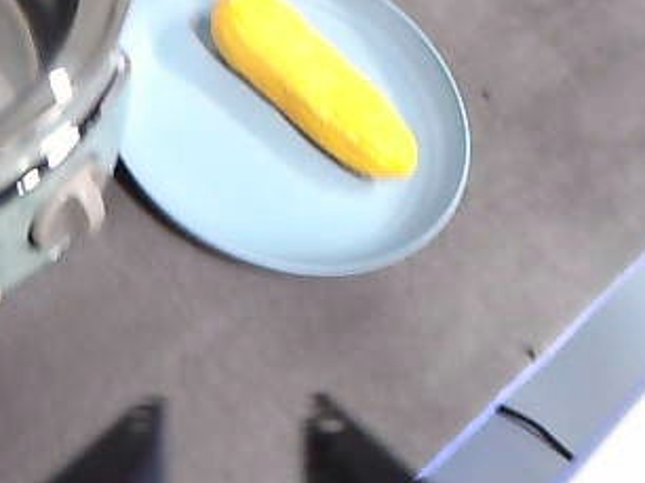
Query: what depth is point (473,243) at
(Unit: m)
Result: ~0.516 m
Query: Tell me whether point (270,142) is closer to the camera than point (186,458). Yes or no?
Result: No
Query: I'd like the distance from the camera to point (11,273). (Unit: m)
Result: ~0.352 m
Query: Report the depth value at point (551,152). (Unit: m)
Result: ~0.564 m
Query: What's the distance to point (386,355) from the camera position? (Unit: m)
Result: ~0.467 m
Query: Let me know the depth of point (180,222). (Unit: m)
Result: ~0.446 m
